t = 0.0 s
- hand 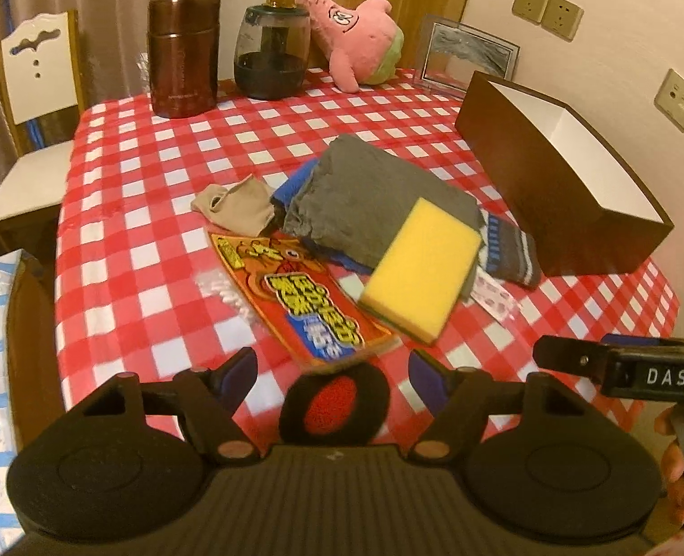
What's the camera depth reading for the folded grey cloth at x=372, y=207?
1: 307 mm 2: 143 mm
1: 307 mm
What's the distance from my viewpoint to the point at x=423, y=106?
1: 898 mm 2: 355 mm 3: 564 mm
3: 564 mm
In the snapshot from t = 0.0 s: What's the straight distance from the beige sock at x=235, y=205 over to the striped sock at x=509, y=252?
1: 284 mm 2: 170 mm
1: 284 mm
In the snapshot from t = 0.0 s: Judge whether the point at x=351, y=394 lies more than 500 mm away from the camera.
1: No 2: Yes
1: No
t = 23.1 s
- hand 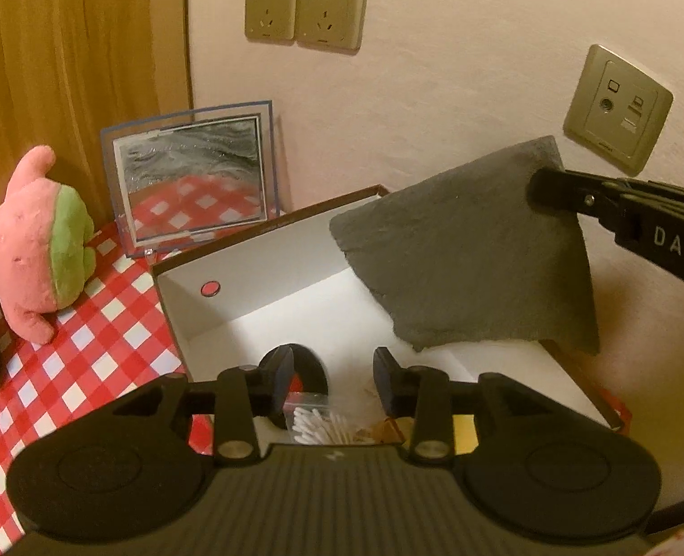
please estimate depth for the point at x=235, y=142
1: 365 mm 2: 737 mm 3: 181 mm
1: 365 mm
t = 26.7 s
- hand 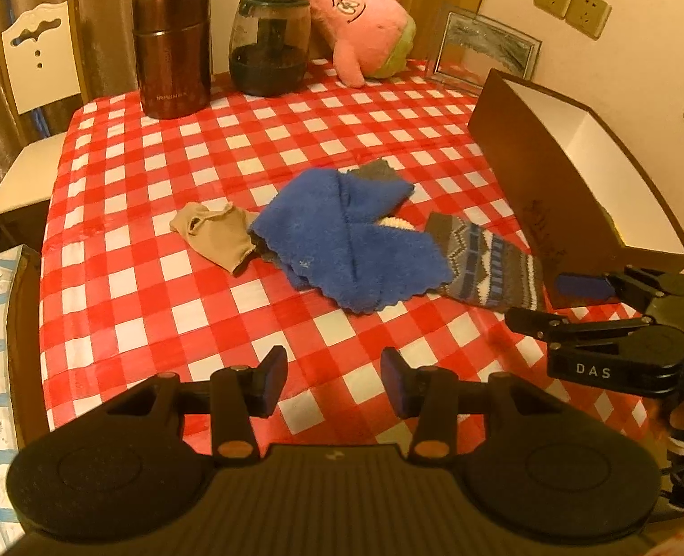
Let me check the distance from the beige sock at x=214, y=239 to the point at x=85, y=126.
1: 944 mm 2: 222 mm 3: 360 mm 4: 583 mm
3: 360 mm
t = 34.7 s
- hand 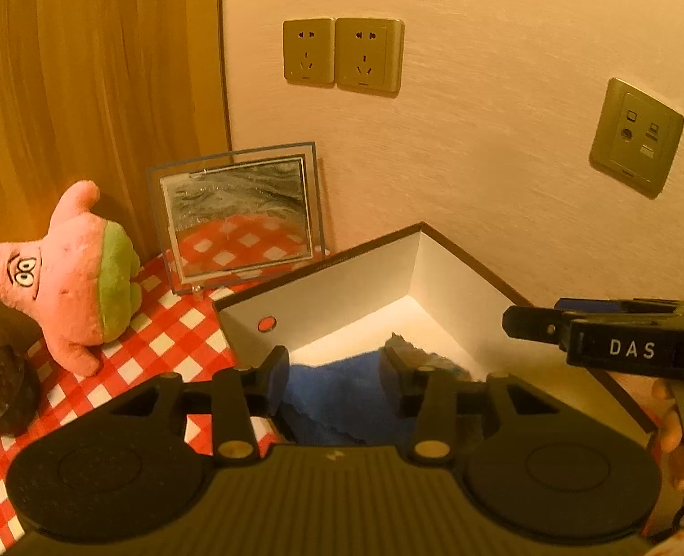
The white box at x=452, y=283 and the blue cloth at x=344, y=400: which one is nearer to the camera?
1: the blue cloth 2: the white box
1: the blue cloth
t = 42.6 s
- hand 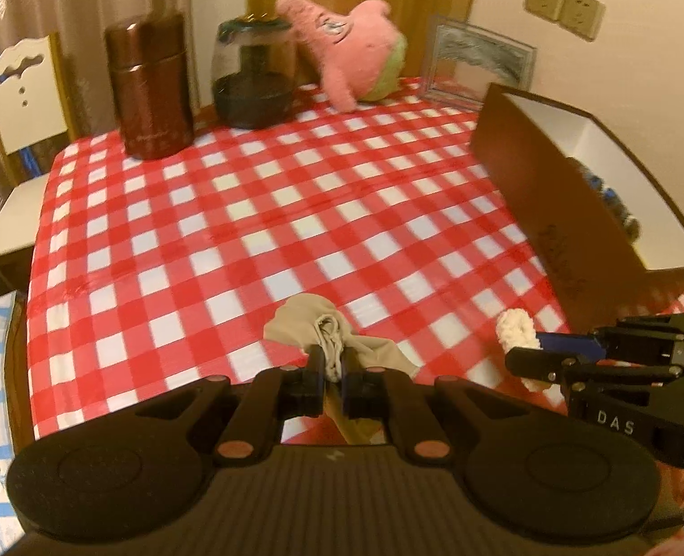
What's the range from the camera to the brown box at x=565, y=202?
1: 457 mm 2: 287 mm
2: 287 mm
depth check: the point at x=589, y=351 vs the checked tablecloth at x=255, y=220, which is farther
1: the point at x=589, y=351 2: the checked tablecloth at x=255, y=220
2: the checked tablecloth at x=255, y=220
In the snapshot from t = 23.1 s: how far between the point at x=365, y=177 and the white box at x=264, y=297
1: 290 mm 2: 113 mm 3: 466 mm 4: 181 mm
4: 181 mm
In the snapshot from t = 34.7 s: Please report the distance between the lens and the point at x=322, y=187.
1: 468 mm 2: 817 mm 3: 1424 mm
1: 468 mm
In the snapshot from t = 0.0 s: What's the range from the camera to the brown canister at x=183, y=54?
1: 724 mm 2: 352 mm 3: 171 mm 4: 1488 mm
2: 352 mm
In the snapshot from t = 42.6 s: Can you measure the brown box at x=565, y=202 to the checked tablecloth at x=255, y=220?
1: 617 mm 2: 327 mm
2: 327 mm
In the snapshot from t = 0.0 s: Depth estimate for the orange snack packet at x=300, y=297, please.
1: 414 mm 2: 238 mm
2: 238 mm
